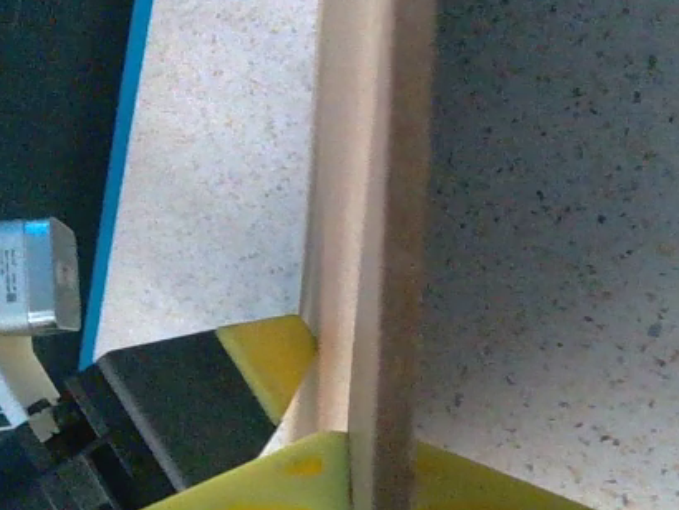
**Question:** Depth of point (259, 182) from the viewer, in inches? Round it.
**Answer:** 15 inches

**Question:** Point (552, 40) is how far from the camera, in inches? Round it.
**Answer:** 9 inches

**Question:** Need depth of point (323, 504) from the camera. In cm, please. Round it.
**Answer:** 7 centimeters

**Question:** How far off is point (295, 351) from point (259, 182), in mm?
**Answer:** 185 millimeters

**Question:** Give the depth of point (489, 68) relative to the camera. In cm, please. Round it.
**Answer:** 25 centimeters

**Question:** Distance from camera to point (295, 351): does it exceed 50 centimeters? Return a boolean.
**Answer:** false

